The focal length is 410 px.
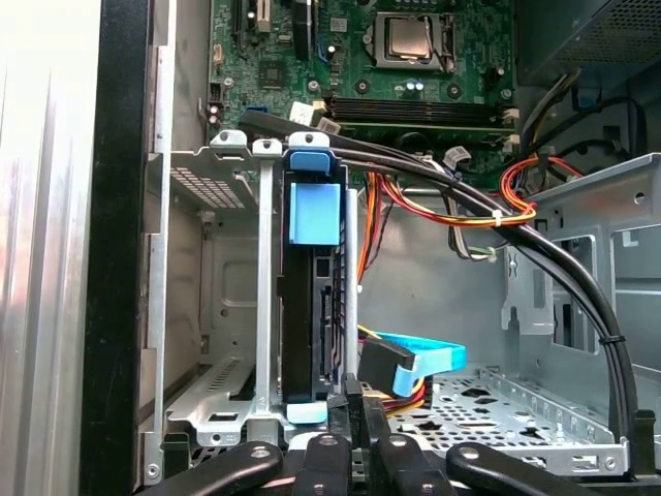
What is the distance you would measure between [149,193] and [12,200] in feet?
0.791

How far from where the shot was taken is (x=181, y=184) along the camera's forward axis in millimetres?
228

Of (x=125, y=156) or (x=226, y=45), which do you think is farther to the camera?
(x=226, y=45)

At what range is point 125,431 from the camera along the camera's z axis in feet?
0.480

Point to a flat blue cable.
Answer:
(439,357)

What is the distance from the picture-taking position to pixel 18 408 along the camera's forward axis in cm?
30.6

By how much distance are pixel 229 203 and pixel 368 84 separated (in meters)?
0.145

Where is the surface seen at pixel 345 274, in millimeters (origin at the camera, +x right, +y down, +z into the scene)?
(6, 9, 184)

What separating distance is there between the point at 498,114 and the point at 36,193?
36.7cm

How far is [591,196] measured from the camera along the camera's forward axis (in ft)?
0.794

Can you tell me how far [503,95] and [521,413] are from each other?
9.53 inches

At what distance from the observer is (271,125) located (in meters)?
0.248

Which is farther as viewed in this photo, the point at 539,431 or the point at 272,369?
the point at 539,431

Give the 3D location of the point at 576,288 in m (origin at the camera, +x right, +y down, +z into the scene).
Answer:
(0.130, 0.019, 0.215)

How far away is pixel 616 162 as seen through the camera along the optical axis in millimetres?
339

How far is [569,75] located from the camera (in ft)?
1.049

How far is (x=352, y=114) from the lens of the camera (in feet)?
1.028

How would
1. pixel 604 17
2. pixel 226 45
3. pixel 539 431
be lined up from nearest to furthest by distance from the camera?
pixel 539 431 < pixel 604 17 < pixel 226 45
